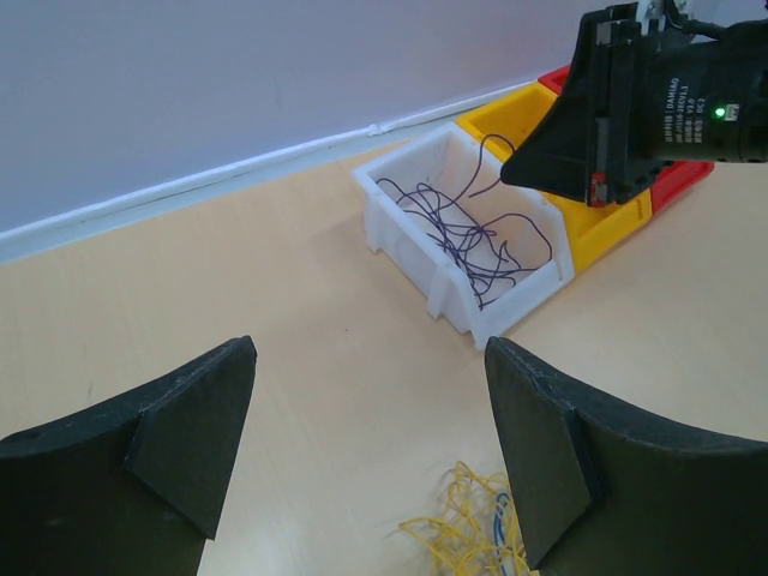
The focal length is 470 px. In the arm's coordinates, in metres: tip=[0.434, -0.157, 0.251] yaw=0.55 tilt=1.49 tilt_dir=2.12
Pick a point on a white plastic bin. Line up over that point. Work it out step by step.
White plastic bin: at (438, 161)
Going straight down, the gripper lands at: (363, 496)
Gap right in the image ≈ 0.066 m
Gap up in the image ≈ 0.293 m
Image right, in the arm's axes = (cos(yaw), sin(yaw)) = (cos(0.55), sin(0.55)) = (0.853, 0.523)
Image up, in the arm's axes = (-sin(yaw), cos(yaw)) = (-0.523, 0.853)
Move = gap right × image right + gap up × image up = 0.066 × (0.853, 0.523) + 0.293 × (-0.523, 0.853) = (-0.097, 0.284) m
Goal = tip + move = (0.434, -0.157) + (-0.097, 0.284) = (0.337, 0.127) m
Length of the move = √((-0.097)² + 0.284²) = 0.300 m
Lined up before moving (within 0.02 m)? 0.300 ≥ 0.02, so no
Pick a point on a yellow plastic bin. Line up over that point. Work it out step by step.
Yellow plastic bin: at (595, 228)
Going straight down, the gripper lands at: (363, 496)
Gap right in the image ≈ 0.205 m
Gap up in the image ≈ 0.216 m
Image right, in the arm's axes = (cos(yaw), sin(yaw)) = (cos(0.55), sin(0.55)) = (0.853, 0.523)
Image up, in the arm's axes = (-sin(yaw), cos(yaw)) = (-0.523, 0.853)
Move = gap right × image right + gap up × image up = 0.205 × (0.853, 0.523) + 0.216 × (-0.523, 0.853) = (0.062, 0.291) m
Goal = tip + move = (0.434, -0.157) + (0.062, 0.291) = (0.496, 0.134) m
Length of the move = √(0.062² + 0.291²) = 0.298 m
Lined up before moving (within 0.02 m)? 0.298 ≥ 0.02, so no
